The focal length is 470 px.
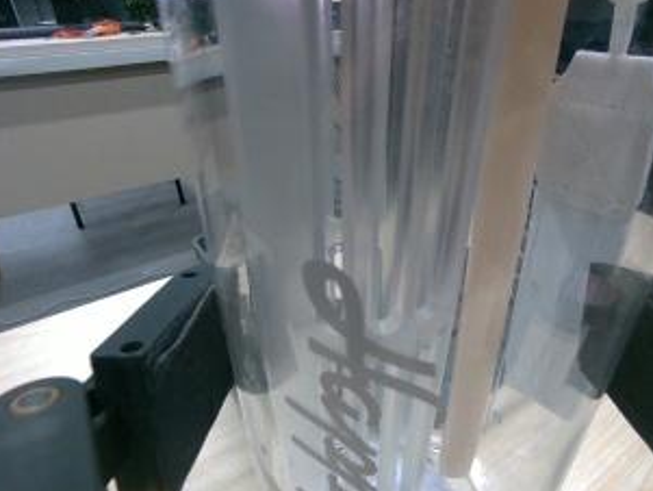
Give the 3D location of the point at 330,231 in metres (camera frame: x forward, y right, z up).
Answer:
(0.062, 0.001, 0.002)

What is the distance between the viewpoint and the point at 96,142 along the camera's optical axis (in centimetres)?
139.7

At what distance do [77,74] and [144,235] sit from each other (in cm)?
76.3

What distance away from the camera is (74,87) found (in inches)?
51.50

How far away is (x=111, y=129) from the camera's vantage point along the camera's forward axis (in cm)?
139.8

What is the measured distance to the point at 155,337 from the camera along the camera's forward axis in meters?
0.072

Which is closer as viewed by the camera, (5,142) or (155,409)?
(155,409)

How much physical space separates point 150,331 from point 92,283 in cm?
175.0

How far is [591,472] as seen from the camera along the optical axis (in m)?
0.228

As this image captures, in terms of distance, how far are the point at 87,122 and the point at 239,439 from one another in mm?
1329

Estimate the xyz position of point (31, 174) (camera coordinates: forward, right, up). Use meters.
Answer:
(1.355, -0.794, 0.190)

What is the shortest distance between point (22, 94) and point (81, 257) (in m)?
0.706

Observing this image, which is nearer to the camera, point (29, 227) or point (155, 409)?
point (155, 409)

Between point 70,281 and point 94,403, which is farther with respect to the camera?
point 70,281

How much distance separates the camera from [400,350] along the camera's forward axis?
6.8 centimetres

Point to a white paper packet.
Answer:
(597, 174)

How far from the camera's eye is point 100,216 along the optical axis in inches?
83.45

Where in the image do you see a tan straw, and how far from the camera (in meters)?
(500, 240), 0.060 meters

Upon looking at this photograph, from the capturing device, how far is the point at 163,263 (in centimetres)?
174.1
